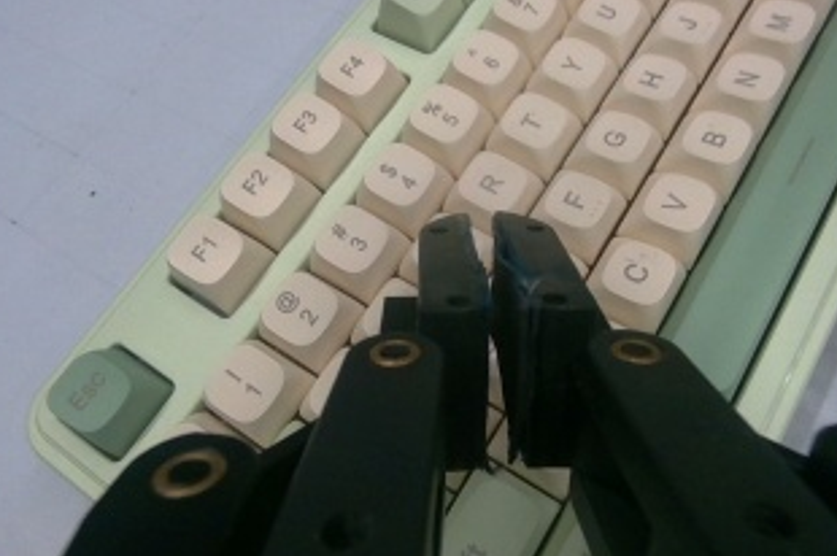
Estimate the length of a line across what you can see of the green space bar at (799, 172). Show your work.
True size ~ 1.8 cm
Edges: (759, 152), (836, 191)
Size in pixels = sqrt((836 - 759)**2 + (191 - 152)**2) = 86 px
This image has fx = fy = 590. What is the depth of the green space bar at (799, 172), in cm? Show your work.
Depth = focal length * true size / size in pixels = 590 * 1.8 / 86 = 12.3 cm
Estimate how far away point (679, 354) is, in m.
0.08
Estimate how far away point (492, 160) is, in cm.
13.4
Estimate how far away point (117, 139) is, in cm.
20.0
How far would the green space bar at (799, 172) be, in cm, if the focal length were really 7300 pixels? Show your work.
Depth = focal length * true size / size in pixels = 7300 * 1.8 / 86 = 152.8 cm
